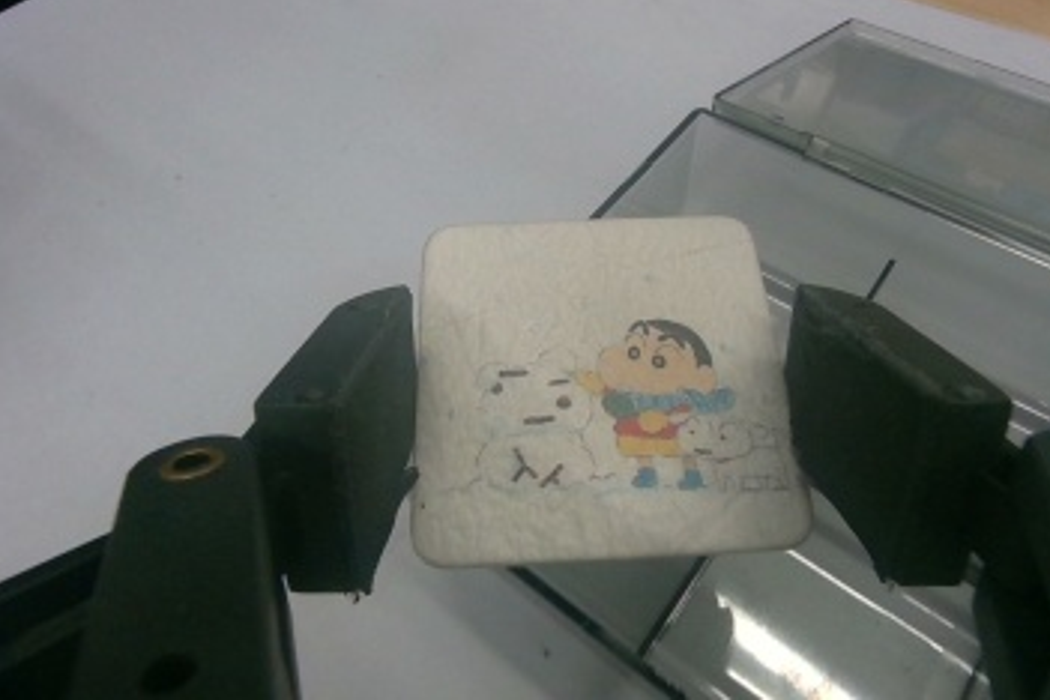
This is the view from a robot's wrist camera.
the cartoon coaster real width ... 5.0 centimeters
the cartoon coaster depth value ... 8.7 centimeters
